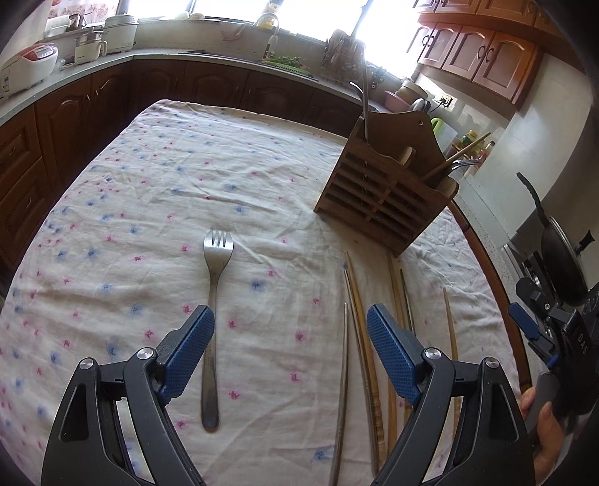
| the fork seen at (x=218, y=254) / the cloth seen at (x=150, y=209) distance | 100 mm. |
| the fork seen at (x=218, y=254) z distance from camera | 198 mm. |
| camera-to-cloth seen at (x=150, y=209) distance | 216 mm. |
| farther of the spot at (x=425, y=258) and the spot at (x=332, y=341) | The spot at (x=425, y=258). |
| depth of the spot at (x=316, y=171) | 379 mm. |
